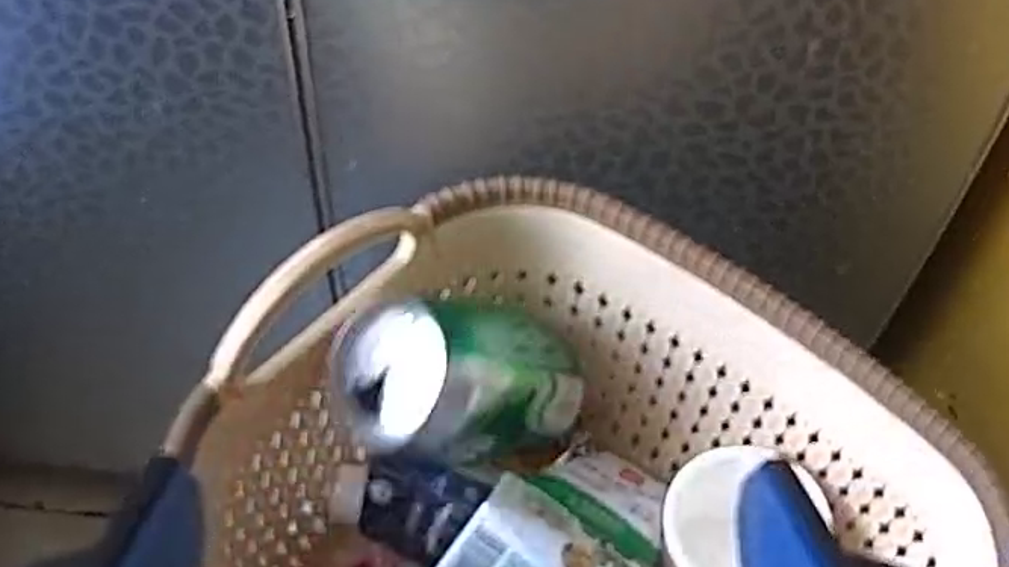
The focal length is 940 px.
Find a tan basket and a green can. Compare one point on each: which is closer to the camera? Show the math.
Tan basket: pixel (699, 357), depth ≈ 39.8 cm
Green can: pixel (431, 378), depth ≈ 35.5 cm
Compare the depths: 35.5 < 39.8
Answer: green can
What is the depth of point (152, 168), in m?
0.482
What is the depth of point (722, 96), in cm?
43.5
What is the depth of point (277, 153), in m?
0.472
